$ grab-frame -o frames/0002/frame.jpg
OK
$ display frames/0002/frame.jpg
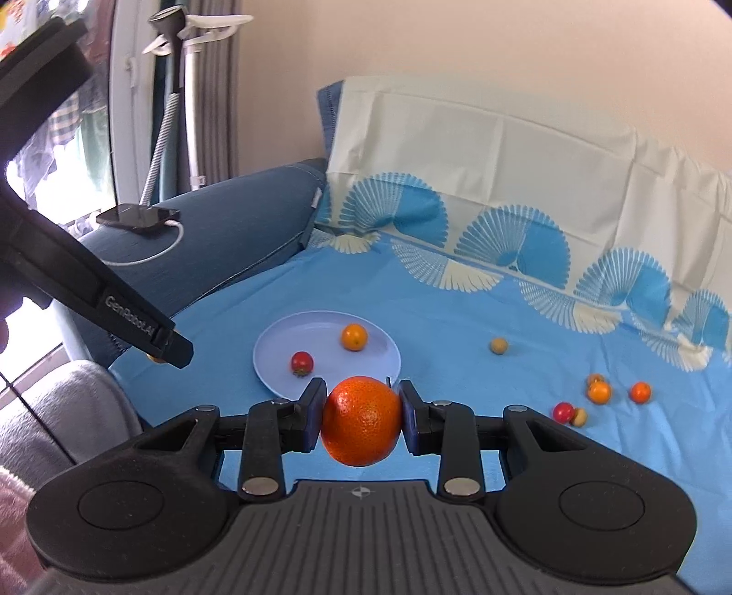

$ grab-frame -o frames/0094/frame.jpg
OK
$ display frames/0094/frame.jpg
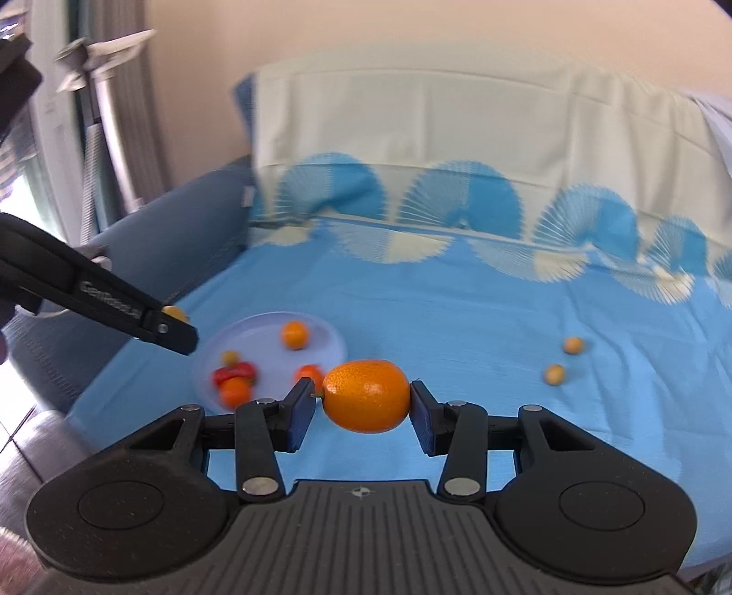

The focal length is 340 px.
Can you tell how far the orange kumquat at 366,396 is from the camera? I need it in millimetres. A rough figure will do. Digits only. 118
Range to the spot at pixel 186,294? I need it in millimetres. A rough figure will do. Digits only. 559
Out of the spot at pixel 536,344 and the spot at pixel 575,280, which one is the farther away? spot at pixel 575,280
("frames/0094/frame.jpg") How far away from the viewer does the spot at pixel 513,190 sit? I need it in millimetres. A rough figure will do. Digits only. 628
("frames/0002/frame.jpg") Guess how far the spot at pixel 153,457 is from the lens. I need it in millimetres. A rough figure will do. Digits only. 60
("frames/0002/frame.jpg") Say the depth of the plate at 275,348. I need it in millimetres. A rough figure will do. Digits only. 466
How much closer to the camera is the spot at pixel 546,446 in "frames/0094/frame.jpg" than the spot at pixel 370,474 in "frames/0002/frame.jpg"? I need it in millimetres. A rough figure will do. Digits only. 258
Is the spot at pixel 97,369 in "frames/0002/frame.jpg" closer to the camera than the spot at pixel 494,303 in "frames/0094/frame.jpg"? Yep.
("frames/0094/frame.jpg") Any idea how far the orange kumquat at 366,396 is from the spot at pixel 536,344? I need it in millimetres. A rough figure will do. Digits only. 399
